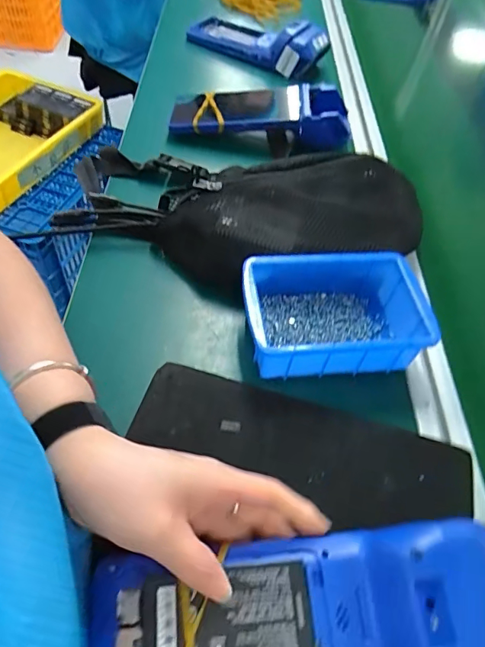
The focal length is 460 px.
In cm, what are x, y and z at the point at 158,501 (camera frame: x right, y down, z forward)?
(-4.3, 9.1, 23.7)

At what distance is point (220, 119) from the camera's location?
0.547 meters

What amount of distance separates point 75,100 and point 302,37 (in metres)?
0.590

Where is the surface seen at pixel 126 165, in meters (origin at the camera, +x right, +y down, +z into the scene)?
(-0.129, -0.177, 0.514)

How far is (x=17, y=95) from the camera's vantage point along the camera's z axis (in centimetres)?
101.7

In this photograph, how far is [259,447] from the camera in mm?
341

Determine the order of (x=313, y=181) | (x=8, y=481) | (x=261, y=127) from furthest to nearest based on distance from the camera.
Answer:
(x=261, y=127), (x=313, y=181), (x=8, y=481)

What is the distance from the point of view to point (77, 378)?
0.955ft

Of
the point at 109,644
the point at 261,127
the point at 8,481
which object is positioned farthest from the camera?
the point at 261,127

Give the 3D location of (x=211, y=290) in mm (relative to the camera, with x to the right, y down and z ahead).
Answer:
(-29, -31, 436)

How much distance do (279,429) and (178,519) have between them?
0.127 meters

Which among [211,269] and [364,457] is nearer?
[364,457]

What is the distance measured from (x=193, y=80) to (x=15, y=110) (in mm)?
508

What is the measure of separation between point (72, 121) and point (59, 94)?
0.073m

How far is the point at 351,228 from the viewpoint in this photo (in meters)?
0.429

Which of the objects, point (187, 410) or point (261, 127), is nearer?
point (187, 410)

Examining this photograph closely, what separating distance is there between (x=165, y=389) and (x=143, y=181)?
0.874ft

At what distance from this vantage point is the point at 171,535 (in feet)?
0.773

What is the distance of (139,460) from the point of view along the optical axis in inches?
10.02

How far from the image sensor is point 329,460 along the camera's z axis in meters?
0.338

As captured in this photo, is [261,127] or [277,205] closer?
[277,205]

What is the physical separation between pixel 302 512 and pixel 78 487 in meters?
0.130

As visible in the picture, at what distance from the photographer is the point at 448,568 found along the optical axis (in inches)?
9.61
